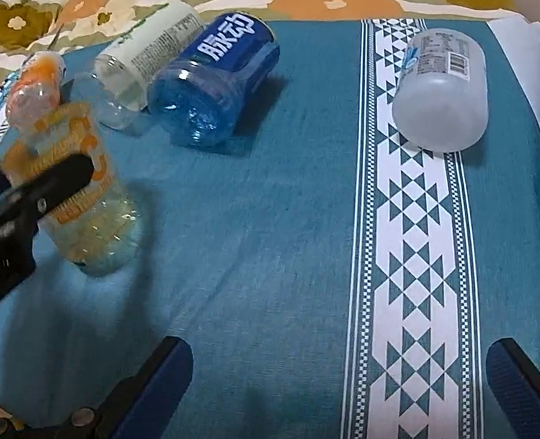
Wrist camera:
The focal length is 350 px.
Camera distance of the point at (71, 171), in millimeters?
146 mm

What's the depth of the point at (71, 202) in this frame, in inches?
6.4 in

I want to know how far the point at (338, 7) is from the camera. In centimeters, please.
65.9 cm

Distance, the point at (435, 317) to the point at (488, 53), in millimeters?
268 mm

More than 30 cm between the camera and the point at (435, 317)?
No

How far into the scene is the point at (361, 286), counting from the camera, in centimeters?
17.7 cm

